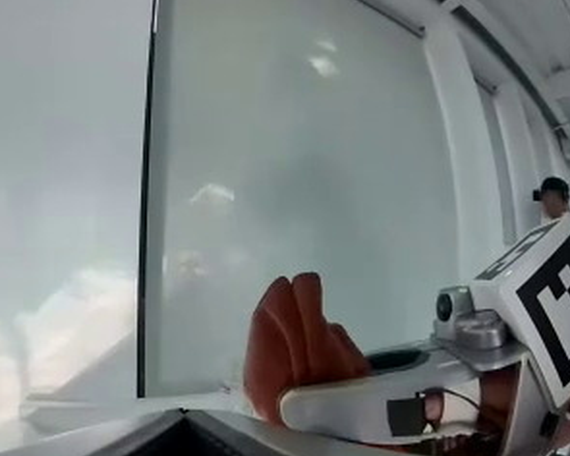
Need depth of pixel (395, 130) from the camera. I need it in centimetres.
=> 141.9 centimetres
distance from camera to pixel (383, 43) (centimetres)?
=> 158.9 centimetres
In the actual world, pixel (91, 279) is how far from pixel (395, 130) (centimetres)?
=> 141.1 centimetres
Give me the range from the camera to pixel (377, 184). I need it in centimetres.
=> 125.8 centimetres
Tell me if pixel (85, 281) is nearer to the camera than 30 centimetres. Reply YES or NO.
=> NO
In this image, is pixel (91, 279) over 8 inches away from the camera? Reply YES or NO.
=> YES
